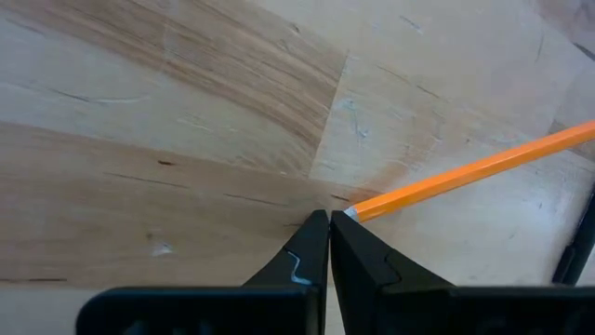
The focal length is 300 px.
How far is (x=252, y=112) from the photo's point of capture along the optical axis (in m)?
0.084

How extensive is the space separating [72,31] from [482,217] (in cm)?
15.9

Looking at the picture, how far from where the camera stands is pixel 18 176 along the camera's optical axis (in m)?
0.068

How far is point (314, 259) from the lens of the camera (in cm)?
6.8

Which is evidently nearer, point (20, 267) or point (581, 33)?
point (20, 267)

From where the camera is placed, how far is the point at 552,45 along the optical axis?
0.391 feet

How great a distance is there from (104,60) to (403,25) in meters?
0.083

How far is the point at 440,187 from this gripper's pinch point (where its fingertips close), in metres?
0.044

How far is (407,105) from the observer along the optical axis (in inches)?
4.01

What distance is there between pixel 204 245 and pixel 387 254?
5.3 centimetres

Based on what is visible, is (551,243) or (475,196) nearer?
(475,196)

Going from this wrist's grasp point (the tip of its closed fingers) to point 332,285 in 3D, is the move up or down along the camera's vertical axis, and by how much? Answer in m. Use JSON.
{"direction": "down", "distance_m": 0.023}

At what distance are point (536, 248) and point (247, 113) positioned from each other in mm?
173

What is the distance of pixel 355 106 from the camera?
95 mm

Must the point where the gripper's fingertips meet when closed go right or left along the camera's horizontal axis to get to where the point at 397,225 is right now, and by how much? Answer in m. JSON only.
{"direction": "right", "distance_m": 0.028}

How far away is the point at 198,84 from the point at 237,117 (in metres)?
0.013

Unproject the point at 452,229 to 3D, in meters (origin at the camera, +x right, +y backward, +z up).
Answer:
(0.066, -0.131, -0.026)

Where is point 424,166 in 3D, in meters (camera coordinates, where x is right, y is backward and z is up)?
(0.047, -0.113, 0.002)

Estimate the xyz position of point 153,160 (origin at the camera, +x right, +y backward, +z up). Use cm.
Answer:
(-3.8, -7.8, 0.3)

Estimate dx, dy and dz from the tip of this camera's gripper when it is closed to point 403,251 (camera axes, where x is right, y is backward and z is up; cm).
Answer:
(3.3, -1.4, -1.4)

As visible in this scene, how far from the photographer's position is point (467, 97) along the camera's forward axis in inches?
4.35

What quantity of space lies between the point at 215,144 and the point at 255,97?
17mm

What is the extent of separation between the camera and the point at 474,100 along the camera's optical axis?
112 mm

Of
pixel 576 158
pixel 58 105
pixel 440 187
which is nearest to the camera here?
pixel 58 105

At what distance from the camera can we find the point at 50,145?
0.069m

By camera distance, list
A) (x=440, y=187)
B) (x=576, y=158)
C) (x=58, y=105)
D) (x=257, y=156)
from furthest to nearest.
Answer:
(x=576, y=158) > (x=440, y=187) > (x=257, y=156) > (x=58, y=105)

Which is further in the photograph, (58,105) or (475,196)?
(475,196)
